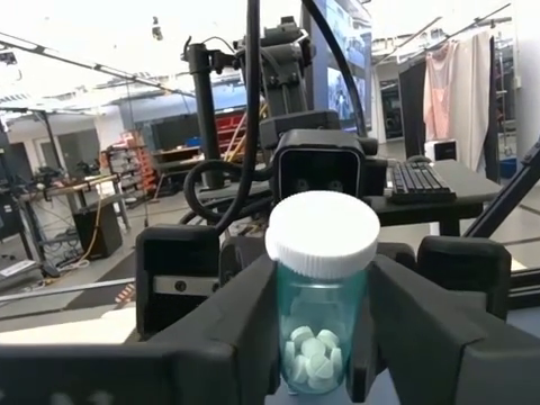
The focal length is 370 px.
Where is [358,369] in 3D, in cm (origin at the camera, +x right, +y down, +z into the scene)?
(2.6, 4.9, 10.4)

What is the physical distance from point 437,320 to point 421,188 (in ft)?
2.794

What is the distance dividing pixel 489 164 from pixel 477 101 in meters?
0.642

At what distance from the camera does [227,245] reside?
175 millimetres

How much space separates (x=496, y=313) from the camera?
6.66 inches

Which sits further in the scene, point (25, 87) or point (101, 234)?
point (25, 87)

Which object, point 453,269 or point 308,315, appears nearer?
point 308,315

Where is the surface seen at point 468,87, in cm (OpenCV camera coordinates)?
(197.8, -114.9, 350.5)

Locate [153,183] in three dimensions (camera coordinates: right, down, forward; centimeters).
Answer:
(-163.9, -26.2, 525.2)

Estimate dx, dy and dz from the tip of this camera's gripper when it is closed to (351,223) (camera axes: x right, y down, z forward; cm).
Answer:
(0.4, -1.5, -1.7)

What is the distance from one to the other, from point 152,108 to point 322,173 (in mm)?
5372

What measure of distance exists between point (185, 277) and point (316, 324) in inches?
4.59

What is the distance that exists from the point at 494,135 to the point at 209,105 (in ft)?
11.437

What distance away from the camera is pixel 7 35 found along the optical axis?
3.725 m

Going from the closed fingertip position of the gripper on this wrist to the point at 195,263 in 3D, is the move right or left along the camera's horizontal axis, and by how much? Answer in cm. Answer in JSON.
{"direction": "left", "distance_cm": 5.6}

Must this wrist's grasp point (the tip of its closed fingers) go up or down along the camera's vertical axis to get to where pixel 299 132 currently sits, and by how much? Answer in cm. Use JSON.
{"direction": "up", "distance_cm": 5.9}

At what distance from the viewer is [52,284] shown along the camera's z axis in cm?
346.7

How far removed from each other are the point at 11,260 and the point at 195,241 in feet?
14.915

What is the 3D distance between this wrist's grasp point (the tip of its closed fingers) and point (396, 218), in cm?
79.9

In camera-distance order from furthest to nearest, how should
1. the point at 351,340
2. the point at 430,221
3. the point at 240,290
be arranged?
the point at 430,221
the point at 351,340
the point at 240,290

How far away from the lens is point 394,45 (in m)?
4.511

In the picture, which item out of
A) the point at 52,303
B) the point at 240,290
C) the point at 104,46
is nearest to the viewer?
the point at 240,290

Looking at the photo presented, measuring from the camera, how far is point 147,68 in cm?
472.0

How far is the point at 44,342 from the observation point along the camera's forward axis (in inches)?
12.41

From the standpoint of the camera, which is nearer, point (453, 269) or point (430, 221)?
point (453, 269)

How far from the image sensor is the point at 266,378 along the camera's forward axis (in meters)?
0.086

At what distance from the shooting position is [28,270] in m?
3.651
